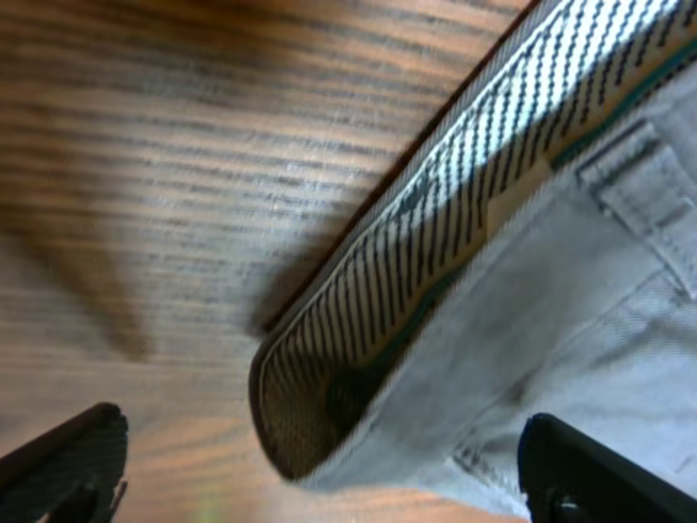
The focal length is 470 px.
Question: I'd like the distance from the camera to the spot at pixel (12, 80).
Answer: 6.0cm

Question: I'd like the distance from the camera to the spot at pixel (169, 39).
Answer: 6.0cm

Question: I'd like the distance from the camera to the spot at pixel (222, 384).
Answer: 11.1cm

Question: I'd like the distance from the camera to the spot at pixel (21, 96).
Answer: 6.2cm

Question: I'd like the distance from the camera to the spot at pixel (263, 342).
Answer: 10.1cm

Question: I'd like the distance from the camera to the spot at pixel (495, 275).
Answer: 7.5cm

